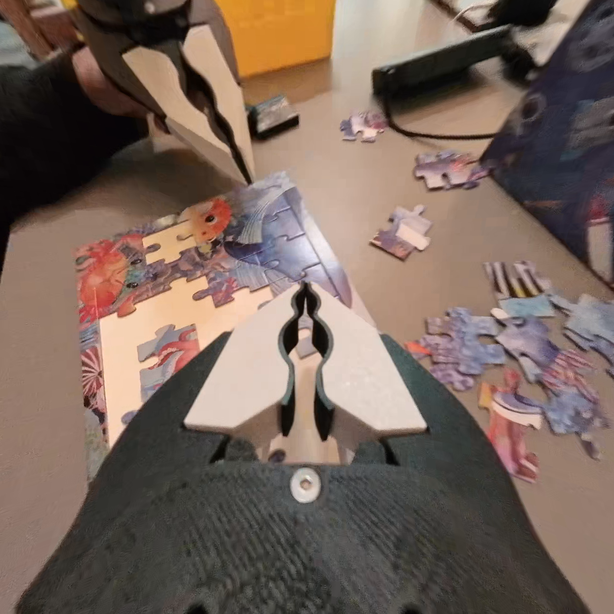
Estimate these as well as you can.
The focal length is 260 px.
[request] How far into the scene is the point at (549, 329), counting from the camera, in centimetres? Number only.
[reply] 17.9
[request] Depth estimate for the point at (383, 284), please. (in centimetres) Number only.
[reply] 20.5
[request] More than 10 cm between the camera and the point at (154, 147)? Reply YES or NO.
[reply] YES.
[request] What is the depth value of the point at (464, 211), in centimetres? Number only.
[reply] 22.6
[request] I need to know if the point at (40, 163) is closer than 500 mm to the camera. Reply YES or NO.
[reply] YES.
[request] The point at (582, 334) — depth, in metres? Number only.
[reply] 0.174
